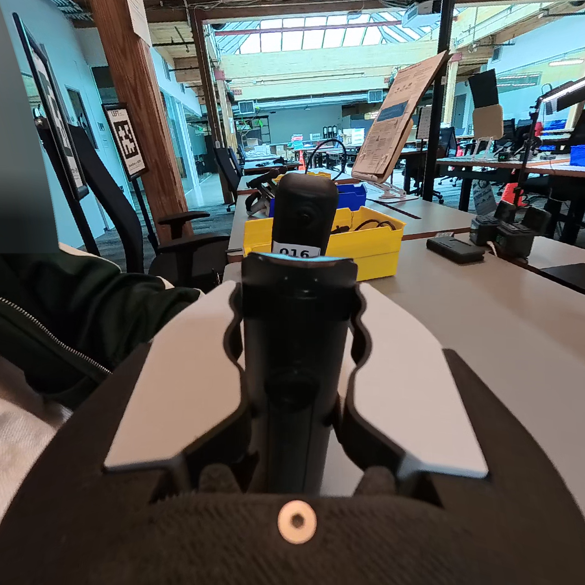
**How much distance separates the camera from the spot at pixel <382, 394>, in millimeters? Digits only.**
77

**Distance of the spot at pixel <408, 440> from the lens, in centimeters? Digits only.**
6.6

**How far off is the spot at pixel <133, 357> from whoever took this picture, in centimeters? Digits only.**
8.8

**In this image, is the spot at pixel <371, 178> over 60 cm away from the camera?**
Yes.

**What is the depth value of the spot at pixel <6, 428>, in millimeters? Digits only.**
269

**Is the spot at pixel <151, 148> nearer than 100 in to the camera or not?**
Yes.

